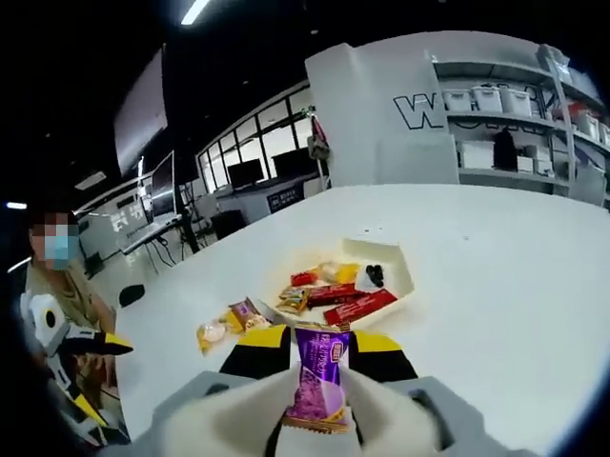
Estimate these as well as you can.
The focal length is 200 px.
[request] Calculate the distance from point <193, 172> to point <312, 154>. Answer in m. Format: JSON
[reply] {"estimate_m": 1.54}
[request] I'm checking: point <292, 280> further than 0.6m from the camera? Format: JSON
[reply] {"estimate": false}
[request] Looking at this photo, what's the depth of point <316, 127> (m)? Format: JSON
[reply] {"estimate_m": 2.30}
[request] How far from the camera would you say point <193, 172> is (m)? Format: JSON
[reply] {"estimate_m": 2.08}
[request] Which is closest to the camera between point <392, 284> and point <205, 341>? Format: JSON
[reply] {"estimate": "point <205, 341>"}
